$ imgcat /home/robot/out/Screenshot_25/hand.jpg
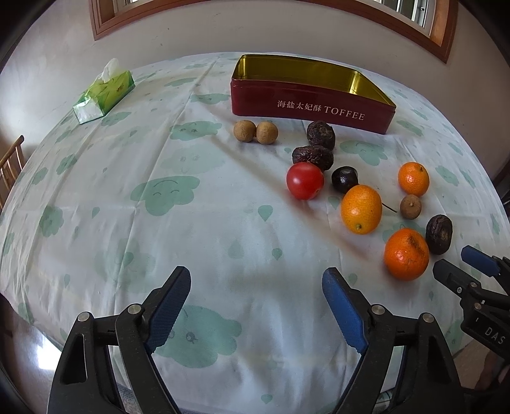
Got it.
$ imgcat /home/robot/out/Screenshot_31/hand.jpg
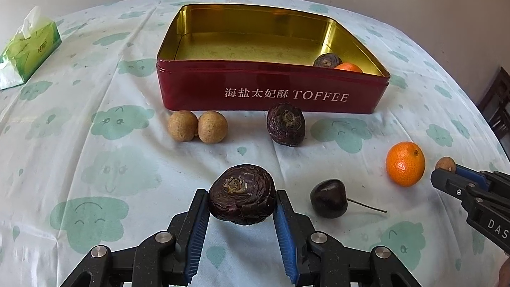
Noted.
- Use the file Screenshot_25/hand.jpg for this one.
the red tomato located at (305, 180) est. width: 3.1 centimeters
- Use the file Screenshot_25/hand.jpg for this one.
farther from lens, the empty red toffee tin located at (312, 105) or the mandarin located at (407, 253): the empty red toffee tin
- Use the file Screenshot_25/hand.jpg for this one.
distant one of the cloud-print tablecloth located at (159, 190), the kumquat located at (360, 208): the cloud-print tablecloth
